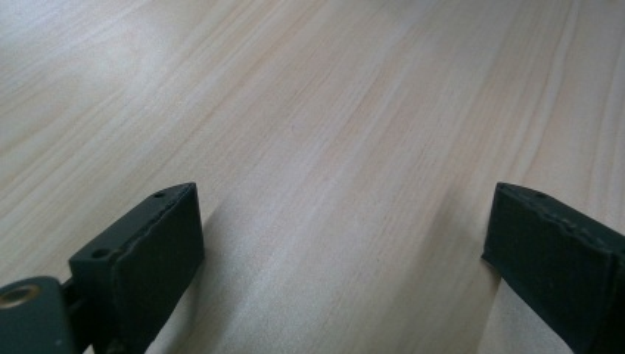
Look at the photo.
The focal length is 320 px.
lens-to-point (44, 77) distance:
136 millimeters
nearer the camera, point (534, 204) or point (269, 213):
Point (534, 204)
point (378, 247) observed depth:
105 millimeters
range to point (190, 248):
83 millimeters
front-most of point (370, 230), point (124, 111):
Point (370, 230)
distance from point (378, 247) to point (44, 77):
154 millimeters
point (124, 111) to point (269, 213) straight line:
75 millimeters
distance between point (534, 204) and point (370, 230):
49 millimeters
